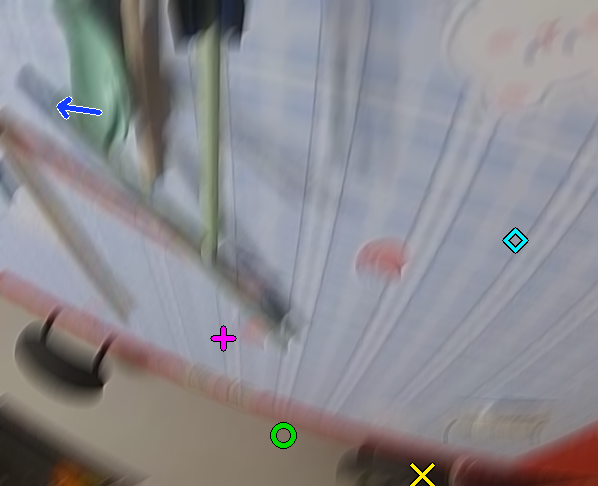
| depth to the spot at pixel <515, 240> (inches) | 8.1 |
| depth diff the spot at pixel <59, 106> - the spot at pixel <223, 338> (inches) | -7.6 |
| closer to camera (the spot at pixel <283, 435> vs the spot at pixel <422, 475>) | spot at pixel <422, 475> |
